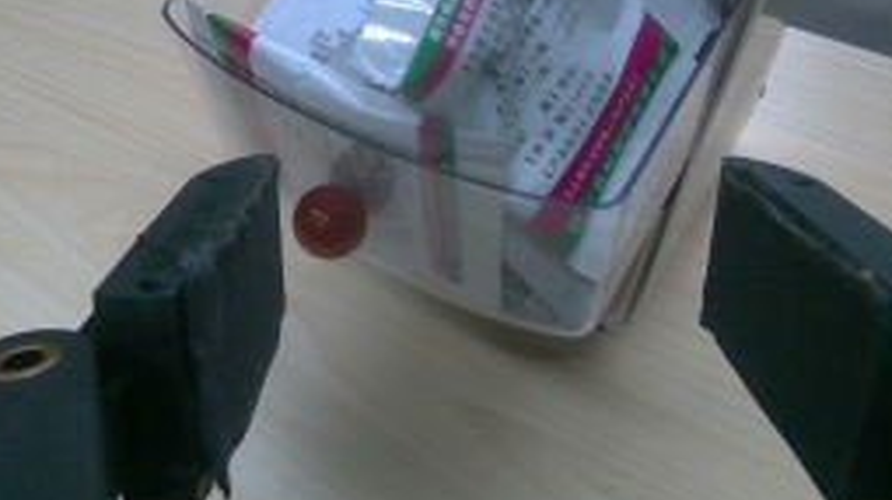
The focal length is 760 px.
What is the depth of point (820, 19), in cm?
165.2
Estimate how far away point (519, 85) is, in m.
0.156
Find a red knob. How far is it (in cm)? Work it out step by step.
Pixel: (330, 215)
Edges: (295, 222), (365, 222)
Apparent size = 365 - 295 = 70 px
True size ~ 1.6 cm
Distance from the camera = focal length * true size / apparent size = 760 * 1.6 / 70 = 17.4 cm
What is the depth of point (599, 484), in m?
0.250
